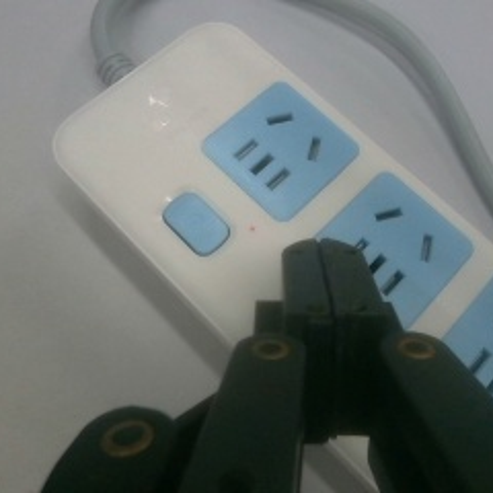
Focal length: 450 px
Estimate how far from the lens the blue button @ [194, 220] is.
119 mm.
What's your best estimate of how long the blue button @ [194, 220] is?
18 mm.
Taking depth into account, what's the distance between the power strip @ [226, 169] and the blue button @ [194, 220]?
17 mm.
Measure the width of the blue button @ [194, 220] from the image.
12 mm.
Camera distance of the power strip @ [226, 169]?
124 mm.
